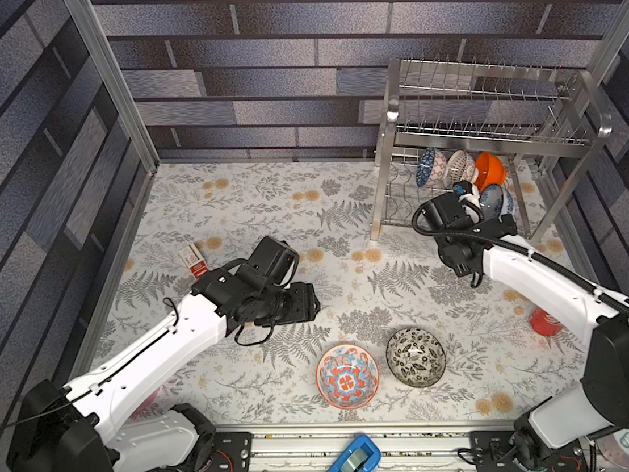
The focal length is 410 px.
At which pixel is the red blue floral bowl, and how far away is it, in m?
(347, 376), 0.839 m
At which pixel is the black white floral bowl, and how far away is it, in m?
(415, 356), 0.863 m
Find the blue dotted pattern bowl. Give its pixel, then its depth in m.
(427, 158), 1.159 m
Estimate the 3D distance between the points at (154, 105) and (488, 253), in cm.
93.6
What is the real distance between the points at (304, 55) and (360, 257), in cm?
51.8
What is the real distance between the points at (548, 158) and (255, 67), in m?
0.892
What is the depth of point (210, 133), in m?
1.206
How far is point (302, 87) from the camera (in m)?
1.087
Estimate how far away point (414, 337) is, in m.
0.862
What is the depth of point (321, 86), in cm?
108.6
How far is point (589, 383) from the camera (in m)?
0.482
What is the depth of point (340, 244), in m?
1.055
